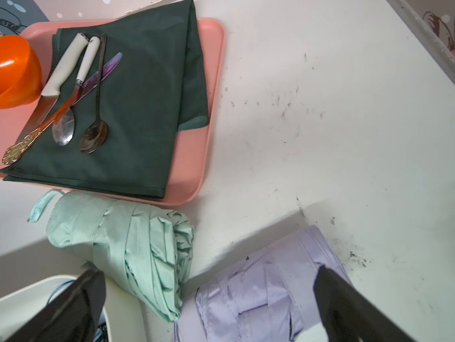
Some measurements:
<question>Does reaching the lilac umbrella @ column 262, row 300 mean moving the hand left or right?</question>
<answer>right</answer>
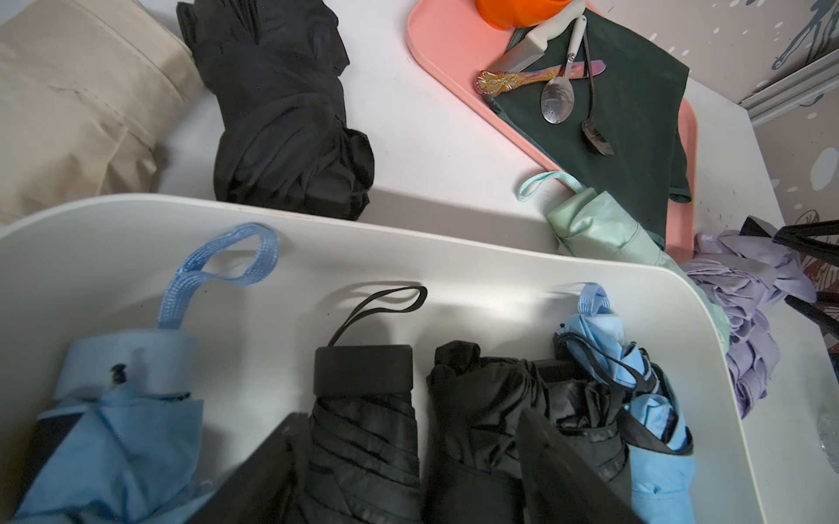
<question>Does reaching the black umbrella @ column 363, row 385 mean moving the hand left or right?</question>
<answer>left</answer>
